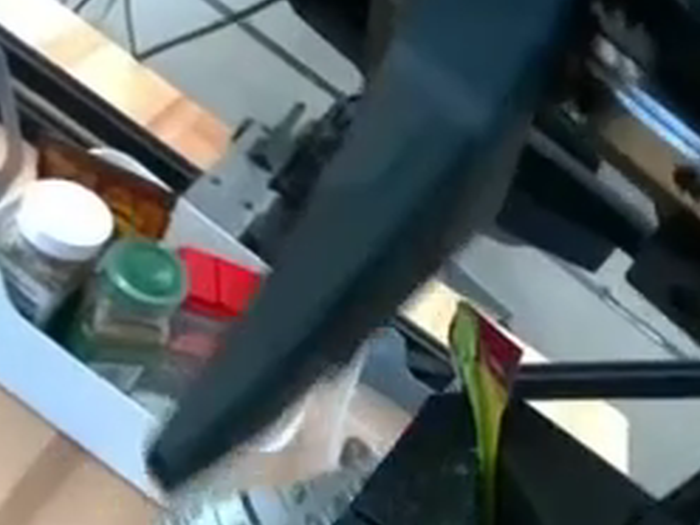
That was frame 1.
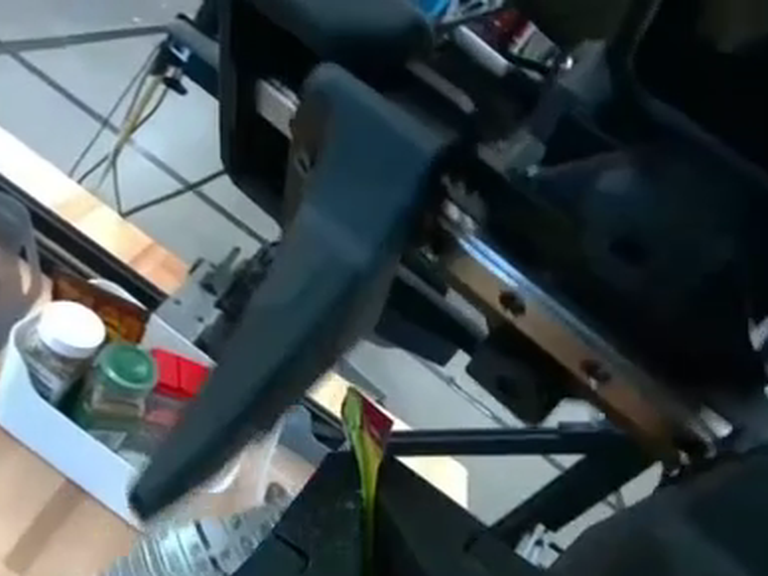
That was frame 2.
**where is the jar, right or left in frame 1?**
left

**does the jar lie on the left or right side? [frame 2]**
left

